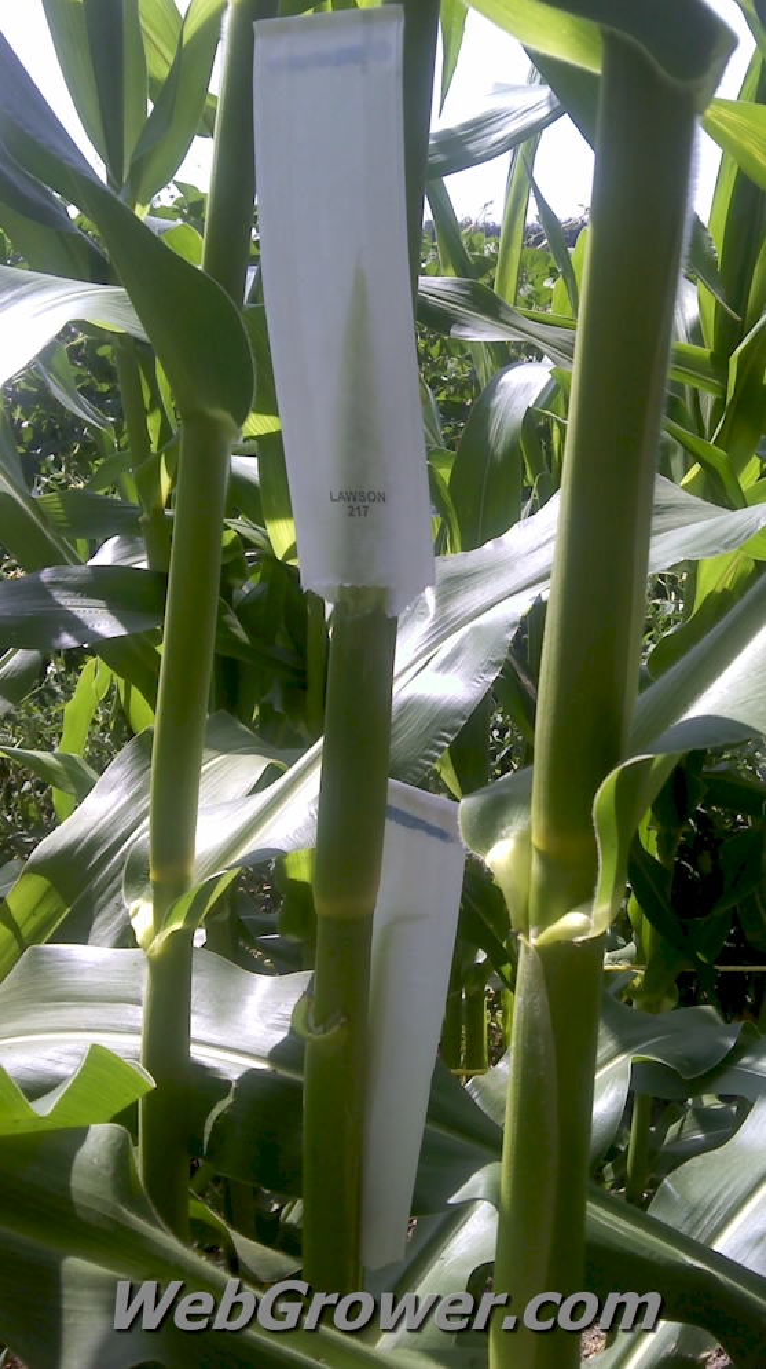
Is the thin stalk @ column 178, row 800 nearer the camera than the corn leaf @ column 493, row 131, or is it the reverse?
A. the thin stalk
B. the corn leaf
A.
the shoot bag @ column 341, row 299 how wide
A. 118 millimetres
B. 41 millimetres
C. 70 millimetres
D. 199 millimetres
B.
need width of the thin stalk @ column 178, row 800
16 millimetres
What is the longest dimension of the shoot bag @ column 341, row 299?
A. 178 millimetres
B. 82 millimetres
A.
